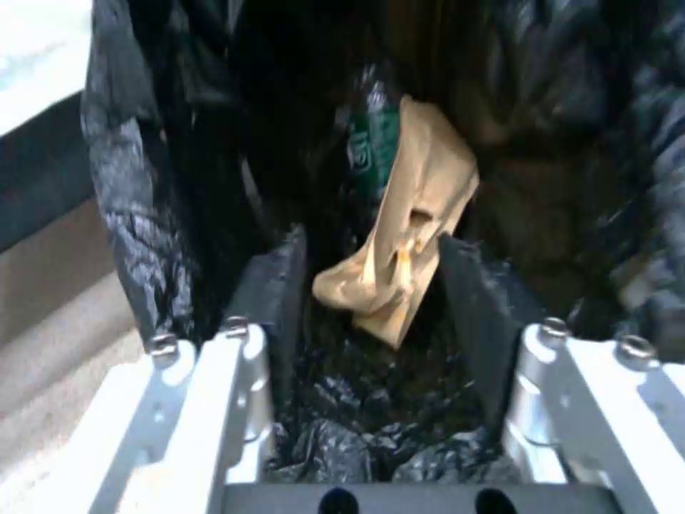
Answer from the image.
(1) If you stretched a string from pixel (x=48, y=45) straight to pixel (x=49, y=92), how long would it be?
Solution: 42 mm or so.
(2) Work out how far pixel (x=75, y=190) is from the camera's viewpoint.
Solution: Roughly 493 mm from the viewpoint.
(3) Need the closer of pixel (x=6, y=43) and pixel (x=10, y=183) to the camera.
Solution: Pixel (x=6, y=43), I think.
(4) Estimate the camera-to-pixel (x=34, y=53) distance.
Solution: Maybe 366 mm.
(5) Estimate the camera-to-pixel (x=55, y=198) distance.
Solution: 483 mm.
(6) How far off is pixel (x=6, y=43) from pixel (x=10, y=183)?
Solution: roughly 161 mm
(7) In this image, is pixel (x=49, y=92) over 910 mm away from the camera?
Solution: no
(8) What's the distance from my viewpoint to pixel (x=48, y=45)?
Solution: Maybe 368 mm.
